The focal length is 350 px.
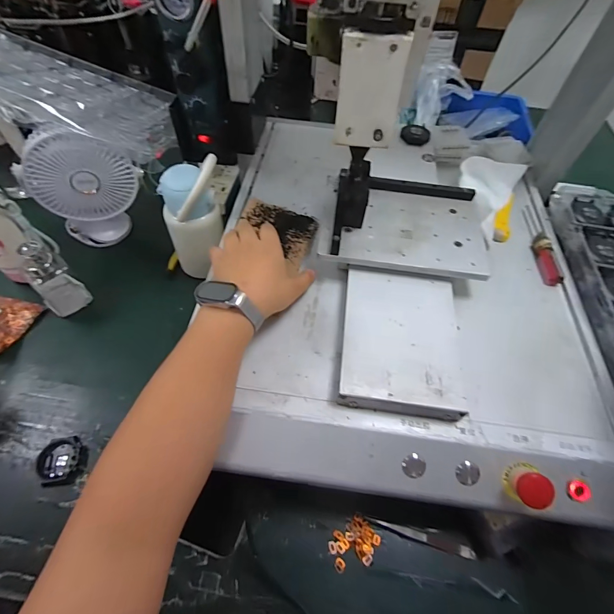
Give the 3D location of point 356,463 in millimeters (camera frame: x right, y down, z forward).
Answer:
(47, 148, 329)

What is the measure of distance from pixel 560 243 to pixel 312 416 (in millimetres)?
420

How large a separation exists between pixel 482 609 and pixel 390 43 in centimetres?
55.2

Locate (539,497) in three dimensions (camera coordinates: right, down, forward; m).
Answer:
(0.199, 0.163, 0.297)

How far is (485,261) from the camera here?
40.0 centimetres

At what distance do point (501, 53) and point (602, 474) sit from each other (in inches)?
40.60

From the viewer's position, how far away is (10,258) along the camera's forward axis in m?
0.521

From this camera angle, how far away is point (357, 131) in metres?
0.334

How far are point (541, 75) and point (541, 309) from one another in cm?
72.8

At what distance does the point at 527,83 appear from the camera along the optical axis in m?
0.837

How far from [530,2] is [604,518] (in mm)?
1076

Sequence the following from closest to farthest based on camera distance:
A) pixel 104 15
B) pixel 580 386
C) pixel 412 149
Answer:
pixel 580 386
pixel 412 149
pixel 104 15

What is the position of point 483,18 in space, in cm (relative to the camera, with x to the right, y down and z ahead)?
(37.0, -60.3, 72.5)

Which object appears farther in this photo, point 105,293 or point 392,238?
point 105,293

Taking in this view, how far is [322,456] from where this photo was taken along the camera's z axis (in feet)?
1.073

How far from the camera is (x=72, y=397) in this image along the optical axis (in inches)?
18.52

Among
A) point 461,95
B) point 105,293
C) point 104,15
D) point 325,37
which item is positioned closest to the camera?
point 325,37

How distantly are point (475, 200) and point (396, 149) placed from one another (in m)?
0.166

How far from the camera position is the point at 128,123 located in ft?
1.651

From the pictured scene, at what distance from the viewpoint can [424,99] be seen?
2.540 ft

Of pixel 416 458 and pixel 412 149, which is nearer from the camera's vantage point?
pixel 416 458

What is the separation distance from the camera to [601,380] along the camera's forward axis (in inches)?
14.50
